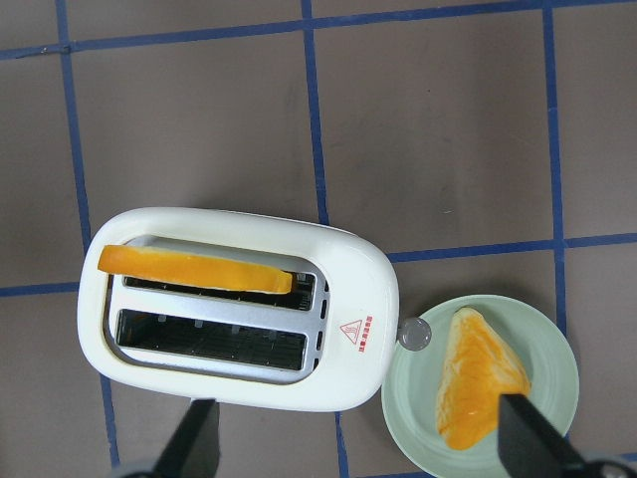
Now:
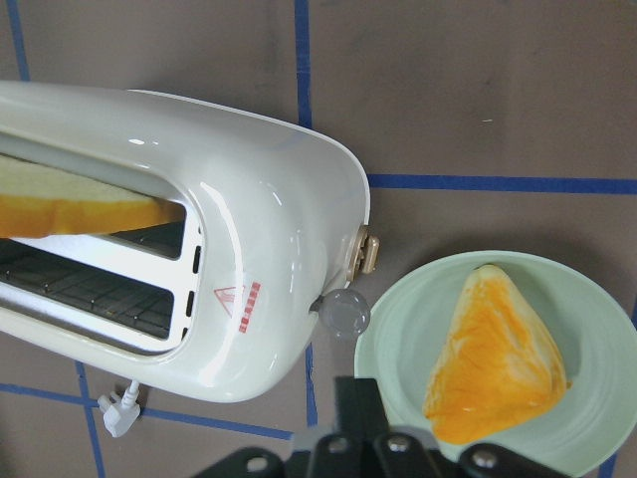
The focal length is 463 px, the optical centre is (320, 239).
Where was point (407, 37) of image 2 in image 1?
[390, 163]
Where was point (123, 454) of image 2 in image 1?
out of view
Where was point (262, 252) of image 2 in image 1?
[371, 296]
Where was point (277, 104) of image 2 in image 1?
[302, 212]
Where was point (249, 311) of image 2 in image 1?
[365, 336]
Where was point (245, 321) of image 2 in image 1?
[363, 343]
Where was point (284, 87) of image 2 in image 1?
[307, 200]
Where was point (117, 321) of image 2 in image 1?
[258, 364]
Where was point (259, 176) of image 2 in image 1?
[364, 251]
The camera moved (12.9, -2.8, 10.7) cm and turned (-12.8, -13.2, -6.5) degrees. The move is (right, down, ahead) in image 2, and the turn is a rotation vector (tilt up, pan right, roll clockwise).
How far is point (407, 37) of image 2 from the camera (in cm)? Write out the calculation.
In image 1: (390, 163)
Lens distortion: small
Without the rotation = (390, 163) rotated by (12.8, 13.2, 6.5) degrees = (530, 57)
Disparity in x = 530 − 407 = 123 px
Pixels from centre = 530 − 320 = 210 px
Depth = (focal length × move right − pixels from centre × move ahead) / disparity = (463 × 12.9 − 210 × 10.7) / 123 = (5972.7 − 2247) / 123 = 3725.7 / 123 = 30.3 cm
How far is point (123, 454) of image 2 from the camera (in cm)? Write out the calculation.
In image 1: out of view, so can't triangulate
Depth by eye ≈ 49.4 cm
